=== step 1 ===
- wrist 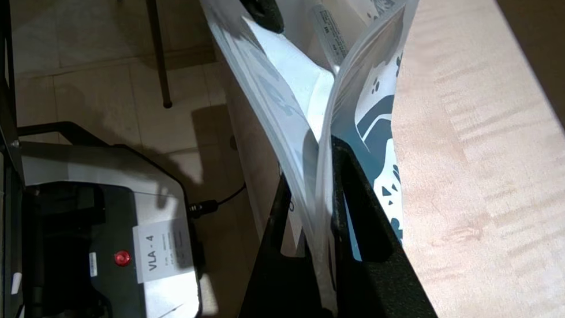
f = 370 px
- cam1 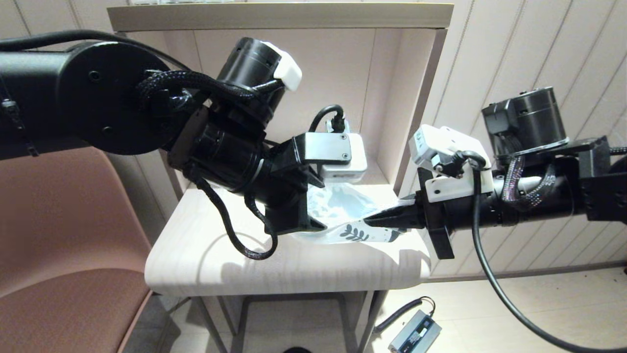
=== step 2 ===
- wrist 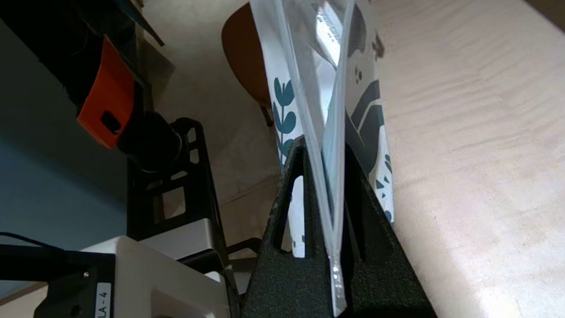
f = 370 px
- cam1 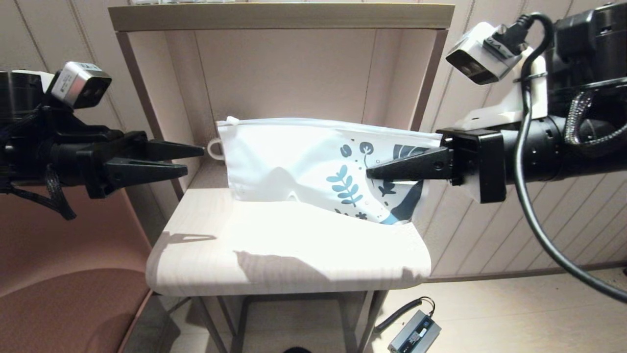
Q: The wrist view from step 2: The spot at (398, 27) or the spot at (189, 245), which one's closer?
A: spot at (398, 27)
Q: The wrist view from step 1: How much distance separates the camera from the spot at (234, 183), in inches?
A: 39.1
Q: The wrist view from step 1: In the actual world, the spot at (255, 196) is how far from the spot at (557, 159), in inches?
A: 7.9
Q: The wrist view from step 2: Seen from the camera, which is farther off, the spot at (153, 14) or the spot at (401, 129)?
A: spot at (153, 14)
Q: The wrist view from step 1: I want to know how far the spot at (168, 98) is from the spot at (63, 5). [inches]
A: 19.9
